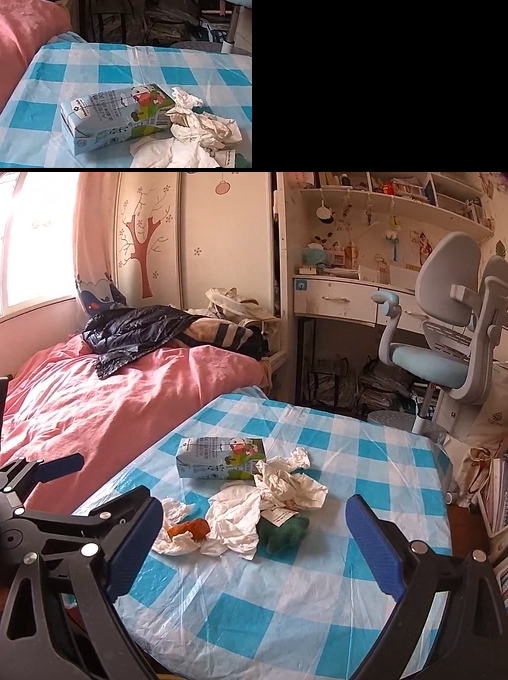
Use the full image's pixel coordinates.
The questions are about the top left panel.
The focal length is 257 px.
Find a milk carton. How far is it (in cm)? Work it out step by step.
Position in the image: (116, 115)
Opposite edges: (112, 89), (126, 140)
Size in the image = √((126 − 112)² + (140 − 89)²) = 53 px
Actual size ≈ 6.1 cm
Distance from the camera = focal length × actual size / size in the image = 257 × 6.1 / 53 = 29.6 cm
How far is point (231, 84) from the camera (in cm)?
40.2
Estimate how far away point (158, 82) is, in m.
0.402
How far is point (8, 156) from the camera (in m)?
0.266
